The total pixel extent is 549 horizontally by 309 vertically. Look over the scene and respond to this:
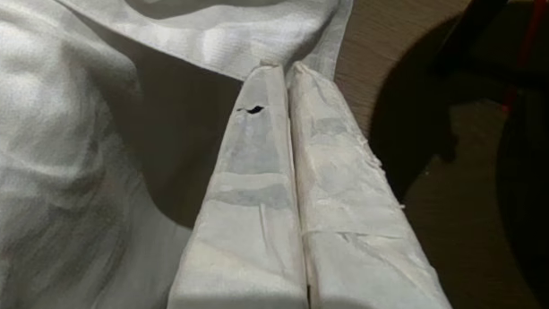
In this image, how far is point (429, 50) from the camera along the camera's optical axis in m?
0.81

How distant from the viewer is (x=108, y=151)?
208 millimetres

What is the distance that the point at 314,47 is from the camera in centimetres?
23.6

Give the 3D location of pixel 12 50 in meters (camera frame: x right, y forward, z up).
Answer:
(-0.076, 0.162, 0.030)

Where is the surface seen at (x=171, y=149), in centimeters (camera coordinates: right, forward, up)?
(-5.0, 27.9, 0.3)

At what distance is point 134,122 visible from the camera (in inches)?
8.88

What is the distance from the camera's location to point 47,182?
171mm

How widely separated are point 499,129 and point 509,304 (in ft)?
0.71

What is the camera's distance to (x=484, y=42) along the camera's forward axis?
0.81 metres

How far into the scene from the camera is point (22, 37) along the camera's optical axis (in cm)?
16.4

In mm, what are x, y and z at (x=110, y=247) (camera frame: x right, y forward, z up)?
(-69, 242, -39)

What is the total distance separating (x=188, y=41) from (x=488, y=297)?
0.63 metres

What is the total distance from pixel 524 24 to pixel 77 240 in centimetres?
77.1

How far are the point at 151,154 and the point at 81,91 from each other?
0.294 ft

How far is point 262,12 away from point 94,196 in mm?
90

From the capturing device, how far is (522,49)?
799 millimetres

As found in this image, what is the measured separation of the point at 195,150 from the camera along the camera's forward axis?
0.30 metres
